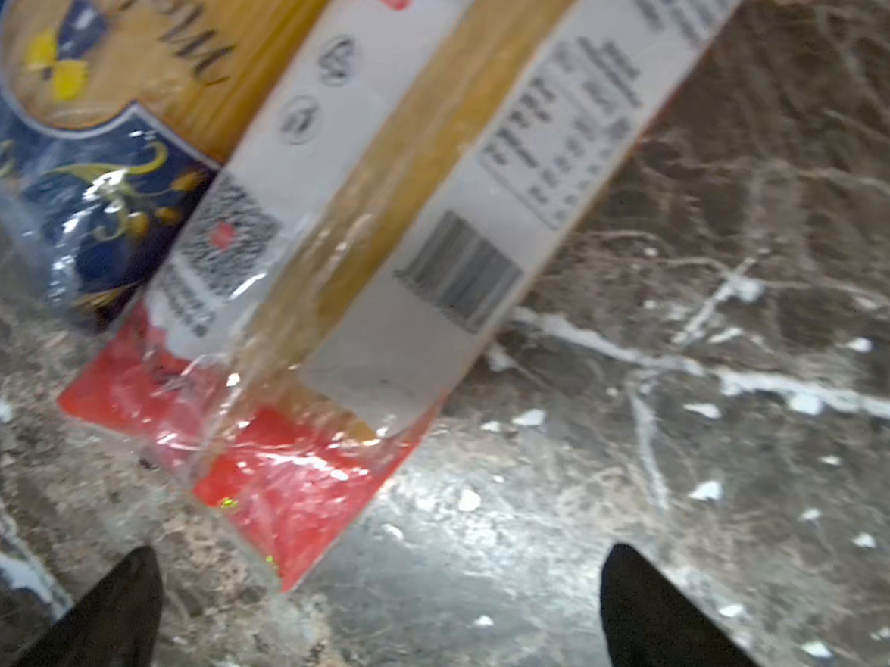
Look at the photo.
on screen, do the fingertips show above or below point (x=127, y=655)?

above

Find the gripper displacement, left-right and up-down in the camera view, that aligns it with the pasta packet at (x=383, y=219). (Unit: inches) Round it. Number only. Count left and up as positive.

0, 2

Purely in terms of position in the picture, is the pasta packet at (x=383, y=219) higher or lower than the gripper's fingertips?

higher

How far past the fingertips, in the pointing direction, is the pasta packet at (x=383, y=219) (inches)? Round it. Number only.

2

